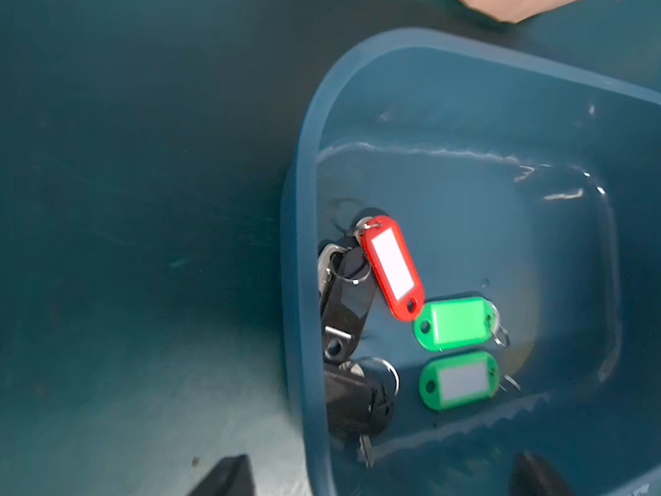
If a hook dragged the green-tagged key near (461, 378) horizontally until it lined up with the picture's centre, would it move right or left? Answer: left
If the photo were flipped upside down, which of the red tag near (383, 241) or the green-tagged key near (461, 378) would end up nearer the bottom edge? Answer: the red tag
